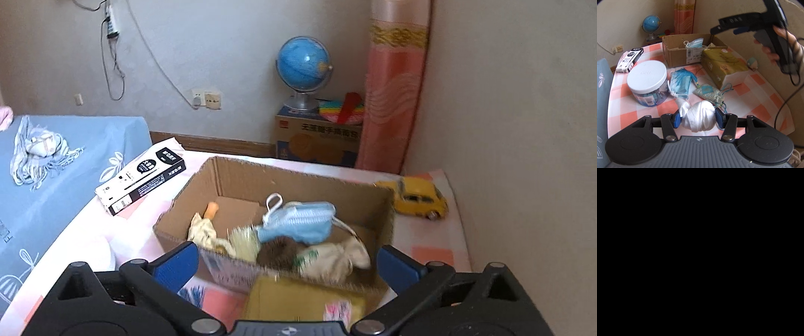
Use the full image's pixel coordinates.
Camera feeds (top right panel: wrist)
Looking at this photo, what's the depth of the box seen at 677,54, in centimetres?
27.6 cm
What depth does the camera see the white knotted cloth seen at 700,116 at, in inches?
4.8 in
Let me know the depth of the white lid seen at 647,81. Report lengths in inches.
6.9 in
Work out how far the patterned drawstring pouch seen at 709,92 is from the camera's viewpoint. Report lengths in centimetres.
23.8 cm
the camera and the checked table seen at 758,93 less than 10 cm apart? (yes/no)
no
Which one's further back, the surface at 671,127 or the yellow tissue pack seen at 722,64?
the yellow tissue pack seen at 722,64
